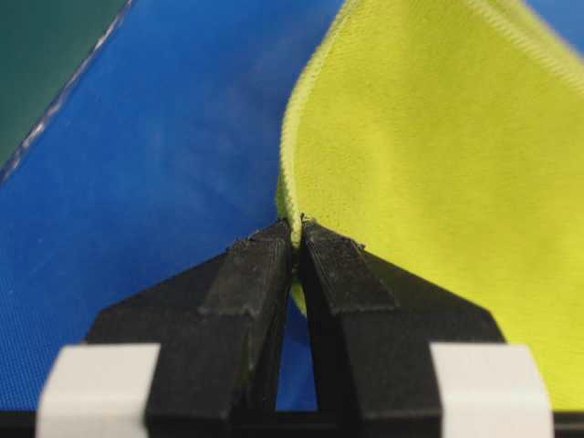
(1) depth of the spot at (16, 226)
Tell me briefly.
Solution: It's 248 mm away.
(2) The spot at (487, 233) is less than 100 mm from camera, true?
Solution: no
(3) The spot at (548, 251) is it farther from camera than the spot at (180, 23)?
Solution: no
(4) What's the distance from my viewpoint to the spot at (469, 284)? Tell me briefly.
Solution: The camera is 230 mm from the spot at (469, 284).
(5) Is the camera more than 400 mm away from the spot at (128, 149)?
Solution: no
(6) Say how far the spot at (35, 315) is from the spot at (469, 284). Tell me briefly.
Solution: About 174 mm apart.
(7) Judging from the image, how far is the spot at (180, 23) from the spot at (128, 149)? Tell me briefly.
Solution: It's about 74 mm.
